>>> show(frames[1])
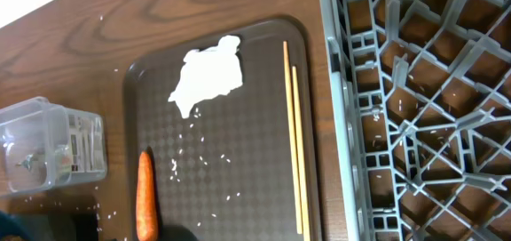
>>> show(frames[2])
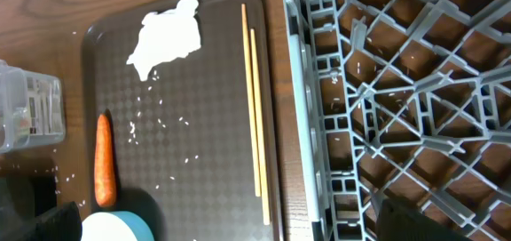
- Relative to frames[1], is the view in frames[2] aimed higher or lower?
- lower
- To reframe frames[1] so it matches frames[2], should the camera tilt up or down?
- down
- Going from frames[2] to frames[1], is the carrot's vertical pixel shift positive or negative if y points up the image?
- negative
